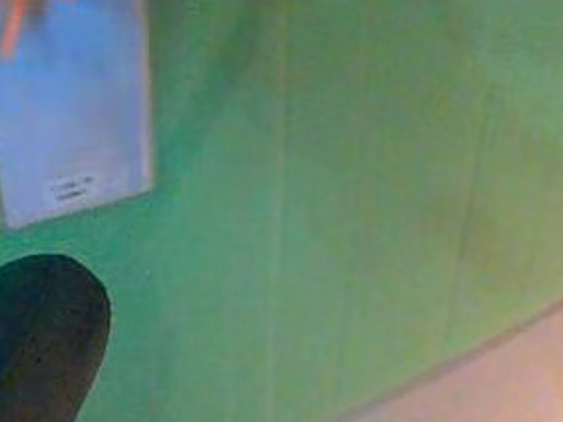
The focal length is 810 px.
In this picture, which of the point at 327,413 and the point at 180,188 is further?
the point at 327,413

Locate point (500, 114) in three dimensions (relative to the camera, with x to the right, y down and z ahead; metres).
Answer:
(0.111, -0.049, 0.413)

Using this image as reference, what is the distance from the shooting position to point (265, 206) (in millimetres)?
343

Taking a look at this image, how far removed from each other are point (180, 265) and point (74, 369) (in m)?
0.244

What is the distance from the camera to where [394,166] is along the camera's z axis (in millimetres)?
382

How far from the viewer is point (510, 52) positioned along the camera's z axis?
0.393 meters

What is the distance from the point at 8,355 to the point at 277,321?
0.316 meters

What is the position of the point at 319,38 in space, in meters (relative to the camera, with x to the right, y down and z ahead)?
(0.015, -0.066, 0.318)

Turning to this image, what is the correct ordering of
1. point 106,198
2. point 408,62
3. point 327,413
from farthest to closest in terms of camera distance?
point 327,413 → point 408,62 → point 106,198

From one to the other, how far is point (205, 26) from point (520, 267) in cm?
29.9

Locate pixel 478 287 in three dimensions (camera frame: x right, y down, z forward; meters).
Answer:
(0.118, 0.046, 0.485)

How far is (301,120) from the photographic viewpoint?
1.086ft

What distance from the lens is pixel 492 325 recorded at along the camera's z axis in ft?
1.703

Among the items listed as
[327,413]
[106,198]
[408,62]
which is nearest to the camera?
[106,198]

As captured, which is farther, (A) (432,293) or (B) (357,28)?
(A) (432,293)

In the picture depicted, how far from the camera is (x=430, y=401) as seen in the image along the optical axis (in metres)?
0.521

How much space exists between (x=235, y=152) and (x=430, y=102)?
0.350 ft

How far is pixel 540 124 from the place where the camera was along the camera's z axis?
441 mm

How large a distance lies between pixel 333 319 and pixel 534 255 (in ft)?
0.541

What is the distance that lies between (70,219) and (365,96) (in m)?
0.136

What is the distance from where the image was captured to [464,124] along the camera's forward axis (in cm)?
40.0

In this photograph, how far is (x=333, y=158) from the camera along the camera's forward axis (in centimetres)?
35.3
